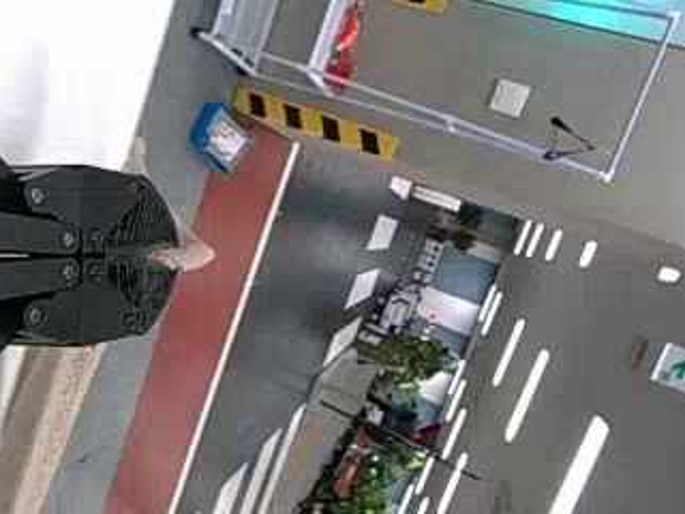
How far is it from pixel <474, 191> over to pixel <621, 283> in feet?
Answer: 10.0
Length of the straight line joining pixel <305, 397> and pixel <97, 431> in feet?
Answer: 14.9
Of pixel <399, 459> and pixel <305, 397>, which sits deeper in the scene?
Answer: pixel <399, 459>
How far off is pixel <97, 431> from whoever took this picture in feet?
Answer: 6.9
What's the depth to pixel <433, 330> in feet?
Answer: 52.2
